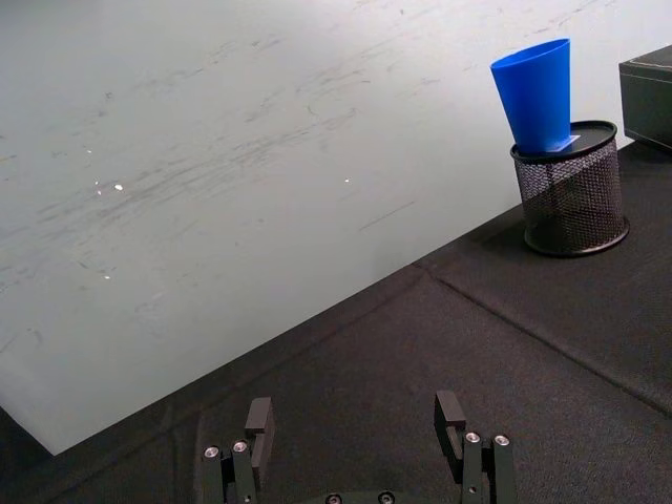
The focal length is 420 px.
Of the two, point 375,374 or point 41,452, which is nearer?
point 375,374

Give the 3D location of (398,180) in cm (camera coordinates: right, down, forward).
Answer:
(10.6, -11.5, 73.0)

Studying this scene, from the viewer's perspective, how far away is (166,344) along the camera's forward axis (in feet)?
2.288

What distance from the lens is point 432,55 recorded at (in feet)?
2.218

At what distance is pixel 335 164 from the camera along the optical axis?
0.686m

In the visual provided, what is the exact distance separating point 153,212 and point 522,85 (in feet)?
1.720

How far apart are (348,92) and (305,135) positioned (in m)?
0.097

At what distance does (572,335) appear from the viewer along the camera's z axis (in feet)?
0.979

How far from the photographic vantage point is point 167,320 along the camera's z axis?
0.685m

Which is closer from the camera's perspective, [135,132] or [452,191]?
[135,132]

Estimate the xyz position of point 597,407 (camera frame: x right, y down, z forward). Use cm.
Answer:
(15.5, 9.7, 24.5)

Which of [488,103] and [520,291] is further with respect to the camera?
[488,103]

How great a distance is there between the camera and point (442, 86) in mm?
699

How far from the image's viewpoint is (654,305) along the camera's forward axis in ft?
0.966

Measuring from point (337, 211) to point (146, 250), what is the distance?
1.025ft

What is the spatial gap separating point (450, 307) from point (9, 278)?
62.0 centimetres

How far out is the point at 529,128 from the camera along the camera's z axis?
1.184 feet

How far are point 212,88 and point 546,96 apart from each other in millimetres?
449

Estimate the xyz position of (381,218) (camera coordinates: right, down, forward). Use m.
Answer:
(0.078, -0.048, 0.744)

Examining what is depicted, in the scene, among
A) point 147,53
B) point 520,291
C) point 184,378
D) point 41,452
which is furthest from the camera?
point 184,378

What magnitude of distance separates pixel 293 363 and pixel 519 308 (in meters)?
0.208

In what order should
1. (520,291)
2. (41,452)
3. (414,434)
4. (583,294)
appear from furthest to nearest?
1. (41,452)
2. (520,291)
3. (583,294)
4. (414,434)

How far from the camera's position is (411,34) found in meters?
0.656
